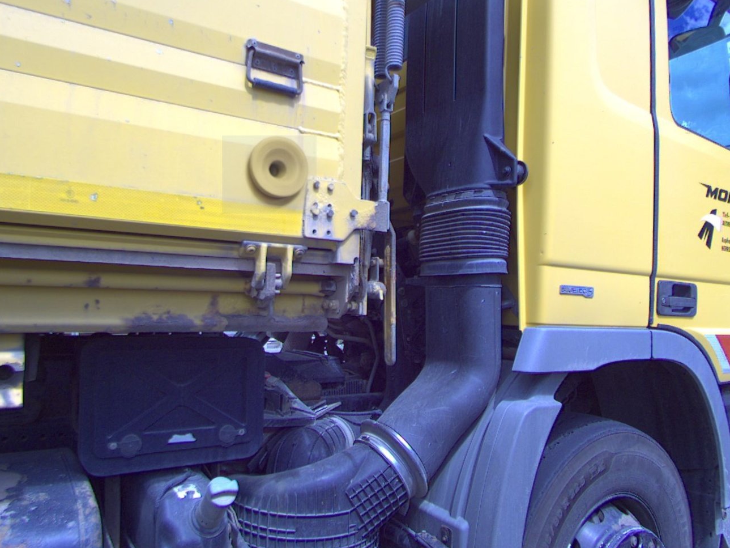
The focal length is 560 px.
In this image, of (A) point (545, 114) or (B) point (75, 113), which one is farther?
(A) point (545, 114)

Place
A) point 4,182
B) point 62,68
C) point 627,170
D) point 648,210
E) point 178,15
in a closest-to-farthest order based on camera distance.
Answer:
point 178,15, point 4,182, point 62,68, point 627,170, point 648,210

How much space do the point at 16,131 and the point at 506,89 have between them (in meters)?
1.23

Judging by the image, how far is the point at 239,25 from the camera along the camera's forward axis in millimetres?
1089

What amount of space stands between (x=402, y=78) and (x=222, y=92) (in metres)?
0.37

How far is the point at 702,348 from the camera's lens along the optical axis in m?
2.31

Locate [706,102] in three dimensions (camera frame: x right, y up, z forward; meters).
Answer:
(1.17, 0.57, 2.03)

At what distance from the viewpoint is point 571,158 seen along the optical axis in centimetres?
166

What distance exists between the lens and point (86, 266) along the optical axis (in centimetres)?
110

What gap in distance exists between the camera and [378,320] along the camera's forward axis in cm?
225

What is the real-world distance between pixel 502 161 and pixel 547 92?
22 centimetres

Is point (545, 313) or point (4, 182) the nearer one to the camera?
point (4, 182)

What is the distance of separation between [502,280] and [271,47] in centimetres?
108

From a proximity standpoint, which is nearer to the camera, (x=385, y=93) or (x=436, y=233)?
(x=385, y=93)

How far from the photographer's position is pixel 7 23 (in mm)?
1133

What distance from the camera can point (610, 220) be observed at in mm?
1646

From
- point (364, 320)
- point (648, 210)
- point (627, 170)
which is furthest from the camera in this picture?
point (364, 320)

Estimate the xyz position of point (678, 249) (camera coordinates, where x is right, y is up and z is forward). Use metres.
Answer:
(1.11, 0.08, 2.07)

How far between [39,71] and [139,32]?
329mm

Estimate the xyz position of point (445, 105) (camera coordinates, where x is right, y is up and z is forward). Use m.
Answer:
(0.25, 0.51, 1.78)

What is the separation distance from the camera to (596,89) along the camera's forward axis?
5.25 feet

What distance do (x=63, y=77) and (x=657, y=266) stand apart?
183 centimetres

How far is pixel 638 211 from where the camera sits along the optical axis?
1.83 metres
